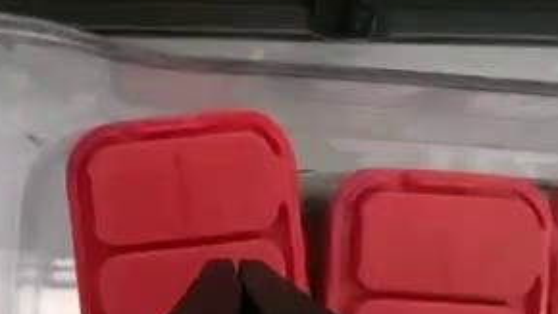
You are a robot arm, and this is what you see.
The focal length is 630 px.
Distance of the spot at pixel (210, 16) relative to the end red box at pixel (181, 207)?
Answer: Approximately 9.7 cm
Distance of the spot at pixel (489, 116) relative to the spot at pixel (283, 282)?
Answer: Approximately 15.7 cm
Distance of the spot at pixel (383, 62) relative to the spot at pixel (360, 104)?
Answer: Approximately 1.6 cm
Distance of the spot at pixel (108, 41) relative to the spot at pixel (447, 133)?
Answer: Approximately 12.1 cm
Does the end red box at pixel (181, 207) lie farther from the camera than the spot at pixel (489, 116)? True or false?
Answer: False
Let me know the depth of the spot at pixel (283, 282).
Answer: Approximately 9.5 cm
